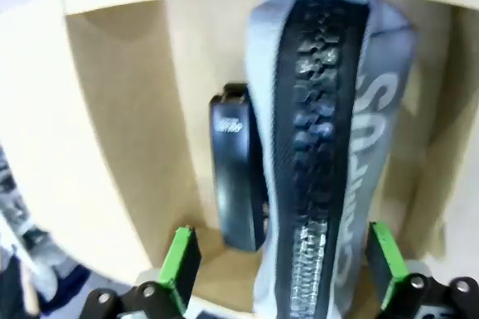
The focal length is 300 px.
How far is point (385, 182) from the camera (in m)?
0.20
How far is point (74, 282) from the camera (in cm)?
207.1
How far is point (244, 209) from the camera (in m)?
0.18
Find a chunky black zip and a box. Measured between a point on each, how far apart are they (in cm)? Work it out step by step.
Chunky black zip: pixel (319, 50), depth ≈ 9.1 cm
Box: pixel (114, 61), depth ≈ 15.9 cm
Offset across the image ≈ 10.9 cm
Depth offset = 15.9 - 9.1 = 6.8 cm
Total distance = √(offset across the image² + depth offset²) = √(10.9² + 6.8²) = 12.8 cm
